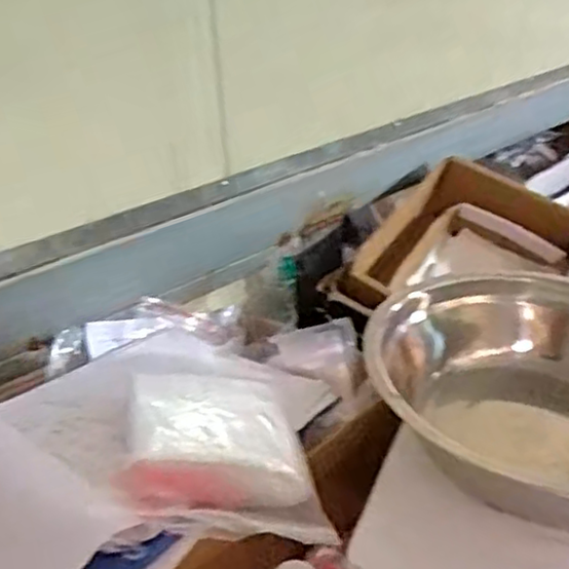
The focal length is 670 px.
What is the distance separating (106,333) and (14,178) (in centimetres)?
20.4

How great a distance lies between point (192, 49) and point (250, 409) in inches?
13.30

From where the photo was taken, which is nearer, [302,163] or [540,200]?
[302,163]

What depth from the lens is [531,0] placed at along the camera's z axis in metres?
1.046

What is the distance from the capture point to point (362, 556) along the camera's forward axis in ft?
1.473

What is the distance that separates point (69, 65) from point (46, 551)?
0.354 meters

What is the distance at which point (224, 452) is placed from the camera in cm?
48.9

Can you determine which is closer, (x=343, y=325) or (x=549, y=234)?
(x=343, y=325)

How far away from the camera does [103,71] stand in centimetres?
55.7

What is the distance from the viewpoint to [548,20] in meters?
1.102

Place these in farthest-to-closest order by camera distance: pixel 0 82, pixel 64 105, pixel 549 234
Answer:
pixel 549 234 > pixel 64 105 > pixel 0 82

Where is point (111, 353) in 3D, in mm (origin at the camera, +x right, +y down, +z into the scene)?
(-174, 66, 675)

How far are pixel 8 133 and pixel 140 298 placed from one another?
0.245 meters

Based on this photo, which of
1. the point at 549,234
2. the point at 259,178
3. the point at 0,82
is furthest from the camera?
the point at 549,234

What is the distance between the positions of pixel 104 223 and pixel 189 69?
176mm

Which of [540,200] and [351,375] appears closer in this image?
[351,375]

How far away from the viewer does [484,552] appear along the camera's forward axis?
451mm

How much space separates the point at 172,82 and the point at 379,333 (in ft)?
1.032

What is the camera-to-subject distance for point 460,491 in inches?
19.03

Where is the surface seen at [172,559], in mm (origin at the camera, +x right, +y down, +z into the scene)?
(-70, 163, 432)

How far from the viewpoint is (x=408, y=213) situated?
92.5cm

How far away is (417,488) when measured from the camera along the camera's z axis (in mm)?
489

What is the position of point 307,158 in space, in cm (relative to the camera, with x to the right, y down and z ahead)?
(2.7, -15.6, 81.1)
